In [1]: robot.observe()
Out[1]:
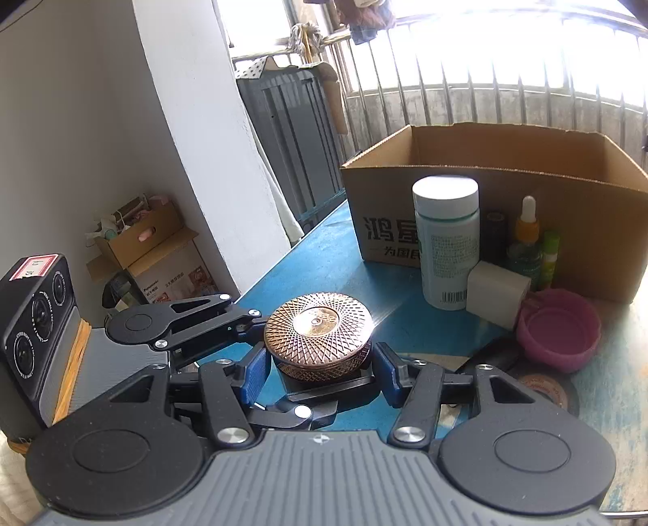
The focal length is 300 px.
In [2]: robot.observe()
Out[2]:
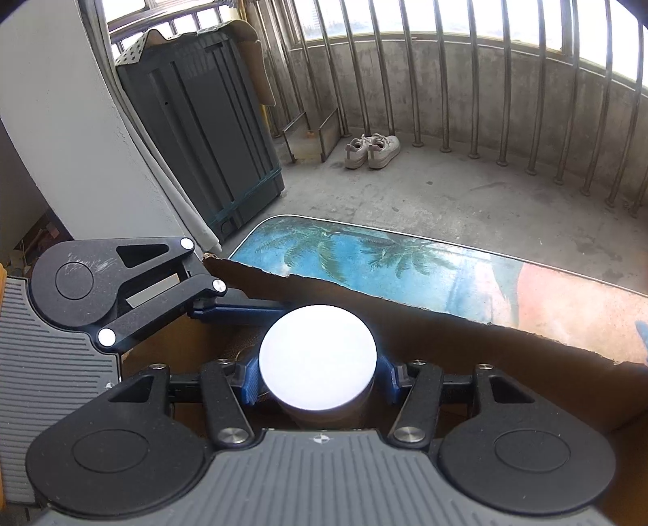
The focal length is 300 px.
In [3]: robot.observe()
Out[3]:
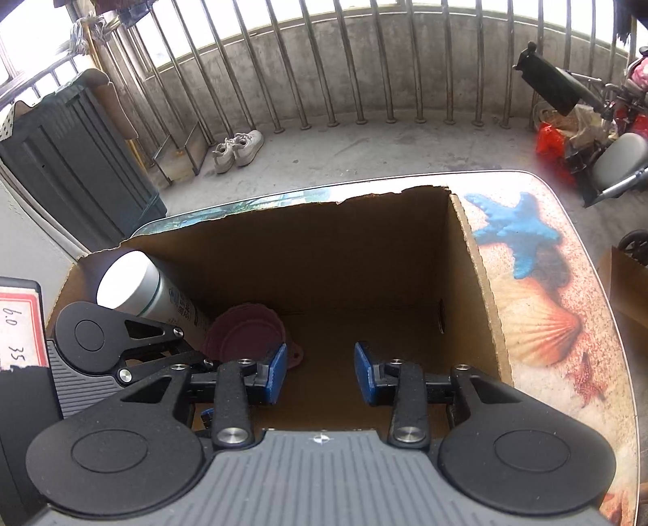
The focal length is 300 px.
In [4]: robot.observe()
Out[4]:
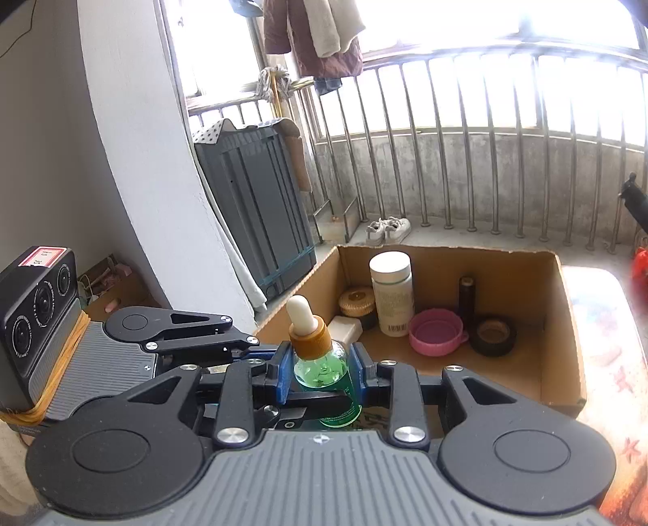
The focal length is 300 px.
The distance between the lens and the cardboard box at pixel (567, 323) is 21.8 cm.
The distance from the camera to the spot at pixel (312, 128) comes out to 188.3 cm.
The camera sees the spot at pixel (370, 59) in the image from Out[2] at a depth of 118.2 cm.
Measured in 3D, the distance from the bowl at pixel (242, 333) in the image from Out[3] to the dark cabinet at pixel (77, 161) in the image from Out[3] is 101.4 cm.
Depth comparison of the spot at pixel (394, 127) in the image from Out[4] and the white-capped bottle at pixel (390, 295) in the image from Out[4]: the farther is the spot at pixel (394, 127) in the image from Out[4].
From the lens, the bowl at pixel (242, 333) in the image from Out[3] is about 23.6 cm away.
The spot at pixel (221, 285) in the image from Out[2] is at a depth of 16.4 cm.
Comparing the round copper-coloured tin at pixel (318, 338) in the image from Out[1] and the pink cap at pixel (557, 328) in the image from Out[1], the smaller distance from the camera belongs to the round copper-coloured tin.
